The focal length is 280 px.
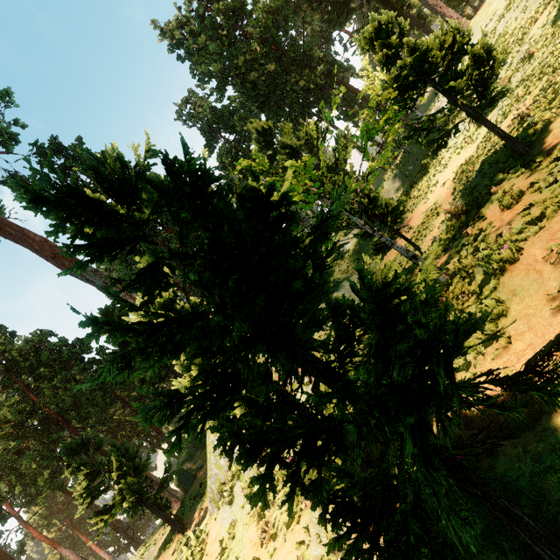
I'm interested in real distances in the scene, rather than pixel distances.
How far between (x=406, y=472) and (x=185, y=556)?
12.8 metres

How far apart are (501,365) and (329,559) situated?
448 centimetres

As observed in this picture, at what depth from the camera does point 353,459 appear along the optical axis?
8.07ft

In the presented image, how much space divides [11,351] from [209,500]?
114 ft

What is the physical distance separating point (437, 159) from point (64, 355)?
40.5 metres

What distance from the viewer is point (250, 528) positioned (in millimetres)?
7508

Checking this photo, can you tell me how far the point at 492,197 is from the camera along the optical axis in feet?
30.0

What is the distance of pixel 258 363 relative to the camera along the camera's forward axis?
9.25ft

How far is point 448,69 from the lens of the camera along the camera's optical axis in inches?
325

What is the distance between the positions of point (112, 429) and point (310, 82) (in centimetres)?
6106

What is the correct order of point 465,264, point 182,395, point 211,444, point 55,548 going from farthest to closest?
point 55,548 > point 211,444 > point 465,264 > point 182,395

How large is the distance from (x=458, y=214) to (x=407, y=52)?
5.94m

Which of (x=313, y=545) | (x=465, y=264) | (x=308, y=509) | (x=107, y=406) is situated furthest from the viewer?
(x=107, y=406)

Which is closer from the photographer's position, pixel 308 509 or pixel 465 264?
pixel 308 509

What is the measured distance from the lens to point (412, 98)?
8.65 metres

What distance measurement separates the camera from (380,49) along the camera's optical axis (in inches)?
321

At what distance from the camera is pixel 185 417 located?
2543 millimetres

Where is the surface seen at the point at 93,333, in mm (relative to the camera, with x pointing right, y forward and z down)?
(-1371, 2055, 395)

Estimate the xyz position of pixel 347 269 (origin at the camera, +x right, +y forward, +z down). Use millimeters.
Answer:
(7864, 32469, -1268)

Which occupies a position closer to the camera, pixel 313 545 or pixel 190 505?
pixel 313 545

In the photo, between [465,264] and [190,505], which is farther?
[190,505]

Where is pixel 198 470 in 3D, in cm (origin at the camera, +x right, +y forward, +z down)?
(-594, 2031, 1381)

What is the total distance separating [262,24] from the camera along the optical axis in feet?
105
